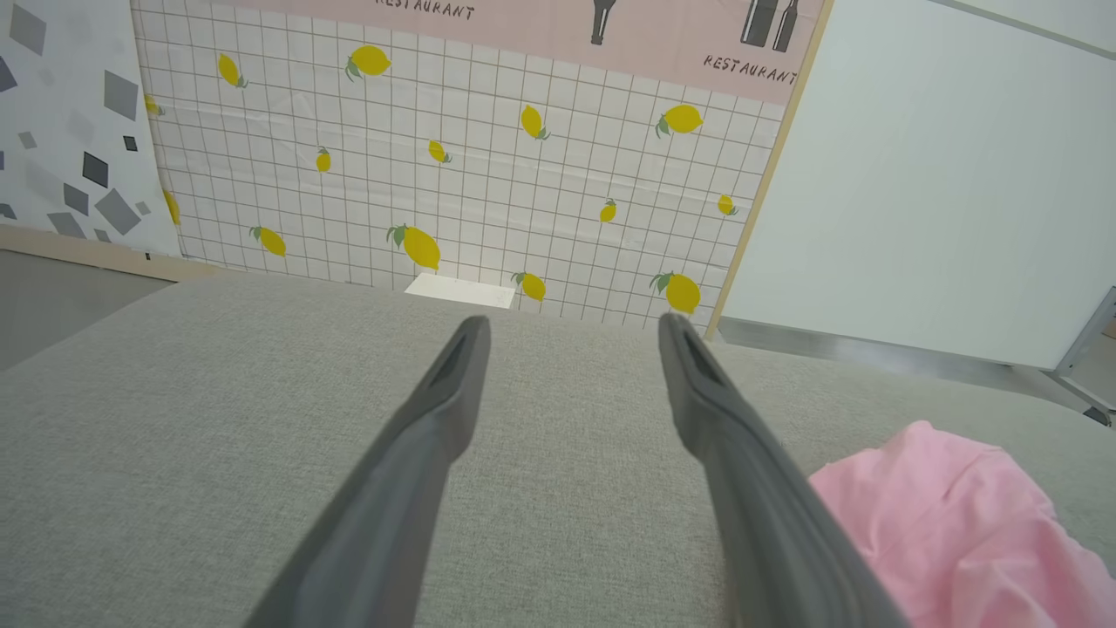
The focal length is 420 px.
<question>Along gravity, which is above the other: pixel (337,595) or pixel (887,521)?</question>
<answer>pixel (337,595)</answer>
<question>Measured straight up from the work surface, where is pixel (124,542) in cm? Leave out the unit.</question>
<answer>0.0</answer>
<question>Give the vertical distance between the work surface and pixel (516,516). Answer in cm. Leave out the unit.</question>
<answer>0.0</answer>
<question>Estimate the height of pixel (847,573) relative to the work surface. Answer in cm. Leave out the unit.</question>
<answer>16.5</answer>
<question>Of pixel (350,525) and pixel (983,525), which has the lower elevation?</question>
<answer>pixel (983,525)</answer>
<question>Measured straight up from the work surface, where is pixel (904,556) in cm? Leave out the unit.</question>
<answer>4.0</answer>
